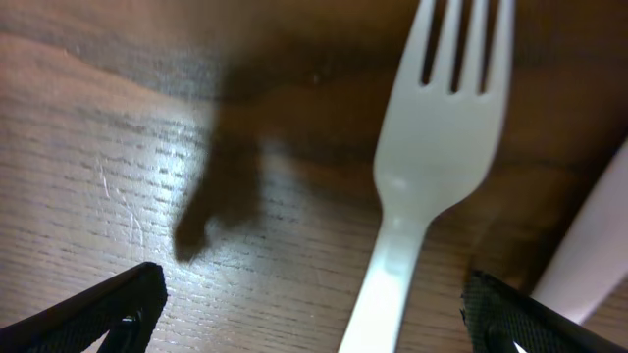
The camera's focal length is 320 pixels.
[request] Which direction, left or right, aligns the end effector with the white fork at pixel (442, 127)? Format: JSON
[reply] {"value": "right"}
